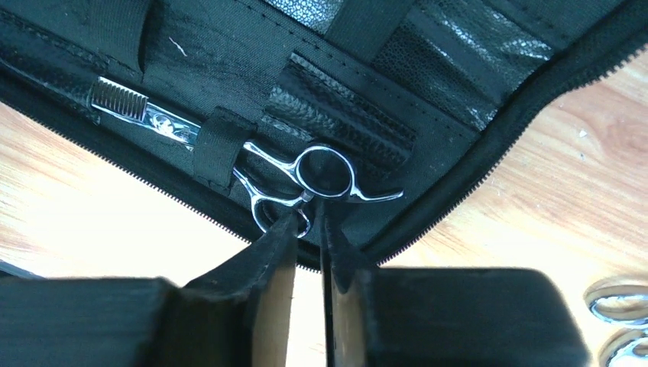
the black case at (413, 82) left-right relation to gripper: Right
remaining stroke from fingertips to the black case: 17 mm
measured depth of the scissors at (349, 195): 135 mm
